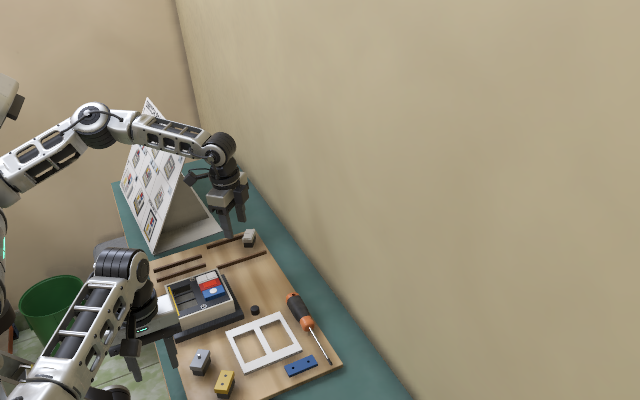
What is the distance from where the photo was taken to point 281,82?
1149 millimetres

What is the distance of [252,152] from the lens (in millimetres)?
1563

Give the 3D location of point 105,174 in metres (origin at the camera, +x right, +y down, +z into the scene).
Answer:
(-0.868, -0.103, 2.176)

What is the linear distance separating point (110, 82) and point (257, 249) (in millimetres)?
1074

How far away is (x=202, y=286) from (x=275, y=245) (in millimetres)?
275

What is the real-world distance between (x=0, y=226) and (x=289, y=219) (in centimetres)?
65.0

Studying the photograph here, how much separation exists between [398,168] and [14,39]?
5.345 feet

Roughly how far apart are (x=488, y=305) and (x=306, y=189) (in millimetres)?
604

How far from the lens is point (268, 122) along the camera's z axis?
4.348ft

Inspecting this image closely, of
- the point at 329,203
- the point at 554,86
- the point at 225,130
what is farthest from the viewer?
the point at 225,130

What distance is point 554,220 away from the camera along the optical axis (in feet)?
1.715

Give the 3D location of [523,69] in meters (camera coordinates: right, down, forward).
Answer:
(0.191, -0.122, 0.504)

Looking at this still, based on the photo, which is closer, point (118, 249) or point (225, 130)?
point (118, 249)

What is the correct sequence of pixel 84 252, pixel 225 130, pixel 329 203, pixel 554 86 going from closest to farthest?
pixel 554 86, pixel 329 203, pixel 225 130, pixel 84 252

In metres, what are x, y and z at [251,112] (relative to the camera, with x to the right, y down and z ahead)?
(-0.184, -0.235, 1.446)

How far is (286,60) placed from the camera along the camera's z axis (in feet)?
3.551

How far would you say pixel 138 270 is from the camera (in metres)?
0.760

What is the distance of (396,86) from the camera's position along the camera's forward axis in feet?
2.367

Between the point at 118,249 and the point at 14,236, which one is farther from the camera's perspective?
the point at 14,236

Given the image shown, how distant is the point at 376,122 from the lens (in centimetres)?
80.4

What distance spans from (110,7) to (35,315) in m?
1.245

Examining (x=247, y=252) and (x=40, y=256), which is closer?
(x=247, y=252)

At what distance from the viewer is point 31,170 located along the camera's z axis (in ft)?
3.785
